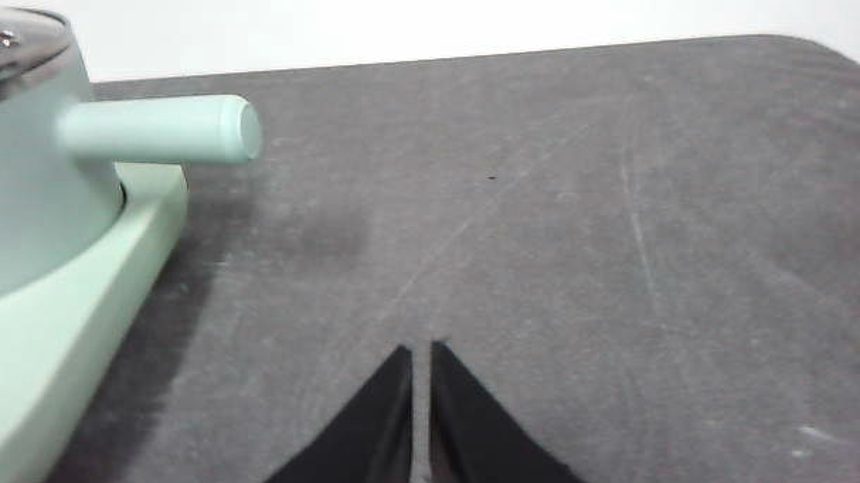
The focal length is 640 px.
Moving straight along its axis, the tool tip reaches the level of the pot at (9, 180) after 15.1 cm.
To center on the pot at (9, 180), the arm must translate left.
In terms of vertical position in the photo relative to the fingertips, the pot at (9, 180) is further up.
